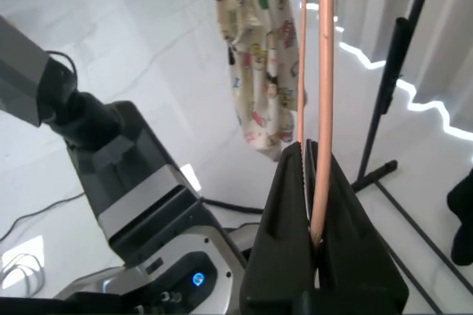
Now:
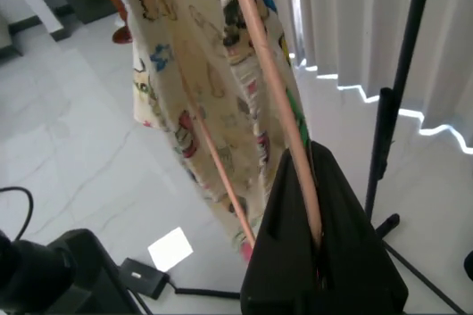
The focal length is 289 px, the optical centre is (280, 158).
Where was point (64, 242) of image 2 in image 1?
[115, 106]
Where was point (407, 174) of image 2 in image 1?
[412, 128]
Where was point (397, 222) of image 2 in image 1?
[394, 168]
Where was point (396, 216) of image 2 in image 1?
[394, 162]
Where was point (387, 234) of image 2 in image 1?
[384, 176]
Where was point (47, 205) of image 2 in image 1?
hidden
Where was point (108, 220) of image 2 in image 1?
hidden
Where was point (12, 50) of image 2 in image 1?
out of view
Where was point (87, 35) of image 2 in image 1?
out of view
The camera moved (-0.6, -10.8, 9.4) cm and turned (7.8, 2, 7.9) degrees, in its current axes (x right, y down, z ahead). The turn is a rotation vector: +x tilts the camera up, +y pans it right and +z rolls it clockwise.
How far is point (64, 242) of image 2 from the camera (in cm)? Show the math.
Match in image 1: (115, 106)
Lens distortion: small
Without the rotation = (115, 106) rotated by (-7.8, -2, -7.9) degrees = (100, 169)
Shift in y = 169 − 242 = -73 px
Pixels from centre = 169 − 158 = 11 px
Depth = (focal length × move down − pixels from centre × move ahead) ÷ shift = (289 × (-10.8) − 11 × 9.4) ÷ (-73) = (-3121.2 − 103.4) ÷ (-73) = -3224.6 ÷ (-73) = 44.2 cm
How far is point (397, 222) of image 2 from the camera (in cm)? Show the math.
Match in image 1: (394, 168)
Lens distortion: small
Without the rotation = (394, 168) rotated by (-7.8, -2, -7.9) degrees = (387, 192)
Shift in y = 192 − 222 = -30 px
Pixels from centre = 192 − 158 = 34 px
Depth = (focal length × move down − pixels from centre × move ahead) ÷ shift = (289 × (-10.8) − 34 × 9.4) ÷ (-30) = (-3121.2 − 319.6) ÷ (-30) = -3440.8 ÷ (-30) = 114.7 cm
